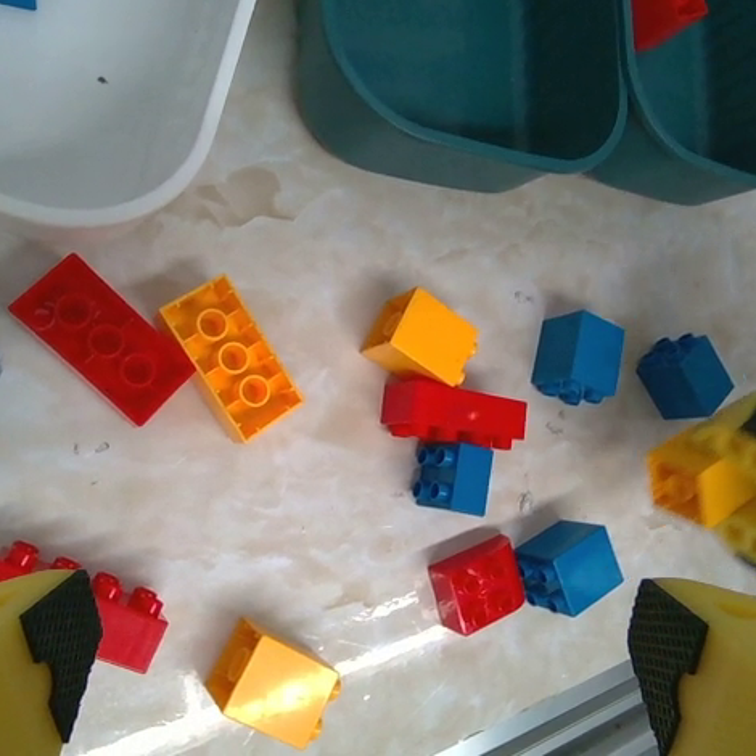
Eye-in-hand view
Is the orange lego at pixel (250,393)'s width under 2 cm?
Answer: No.
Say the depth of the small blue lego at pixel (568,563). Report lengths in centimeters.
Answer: 30.9 cm.
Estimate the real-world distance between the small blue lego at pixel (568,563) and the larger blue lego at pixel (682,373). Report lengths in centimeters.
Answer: 13.6 cm.
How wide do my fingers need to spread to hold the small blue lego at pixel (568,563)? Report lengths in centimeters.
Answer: 4.8 cm.
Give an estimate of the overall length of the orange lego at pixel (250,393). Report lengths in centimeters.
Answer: 6.3 cm.
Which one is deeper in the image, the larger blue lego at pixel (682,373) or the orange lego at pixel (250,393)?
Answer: The larger blue lego.
